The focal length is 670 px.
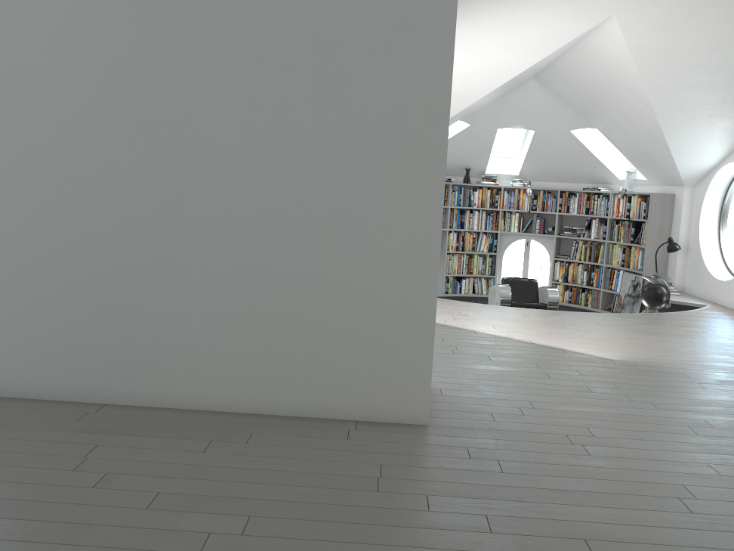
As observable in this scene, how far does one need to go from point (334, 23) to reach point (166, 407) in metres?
2.10

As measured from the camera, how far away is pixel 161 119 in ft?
10.8

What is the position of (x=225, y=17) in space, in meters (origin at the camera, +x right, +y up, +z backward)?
(-0.69, 1.25, -3.21)

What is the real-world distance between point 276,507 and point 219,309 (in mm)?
1209

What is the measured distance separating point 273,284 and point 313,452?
2.81ft

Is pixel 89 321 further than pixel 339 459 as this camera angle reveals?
Yes

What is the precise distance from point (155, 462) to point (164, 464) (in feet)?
0.14

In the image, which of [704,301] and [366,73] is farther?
[704,301]

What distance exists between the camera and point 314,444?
3101 mm

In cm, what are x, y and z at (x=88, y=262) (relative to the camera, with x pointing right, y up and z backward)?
(-140, 7, -339)

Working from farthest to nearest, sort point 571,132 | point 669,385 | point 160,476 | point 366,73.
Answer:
point 571,132 → point 669,385 → point 366,73 → point 160,476

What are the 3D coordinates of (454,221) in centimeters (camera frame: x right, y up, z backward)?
(148, 92, -1130)

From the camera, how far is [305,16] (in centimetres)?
319

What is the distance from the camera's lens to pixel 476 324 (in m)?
6.14

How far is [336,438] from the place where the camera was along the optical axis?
10.4ft

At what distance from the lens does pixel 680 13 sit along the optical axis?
19.2ft

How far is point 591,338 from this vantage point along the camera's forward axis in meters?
5.80

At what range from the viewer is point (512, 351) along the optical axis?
204 inches

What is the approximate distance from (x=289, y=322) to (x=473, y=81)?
4.64 m

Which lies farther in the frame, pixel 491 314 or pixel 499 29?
pixel 491 314

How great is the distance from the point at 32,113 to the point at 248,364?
5.37 feet

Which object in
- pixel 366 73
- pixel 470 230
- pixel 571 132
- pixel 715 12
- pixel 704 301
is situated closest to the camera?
pixel 366 73

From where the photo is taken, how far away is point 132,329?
342 centimetres
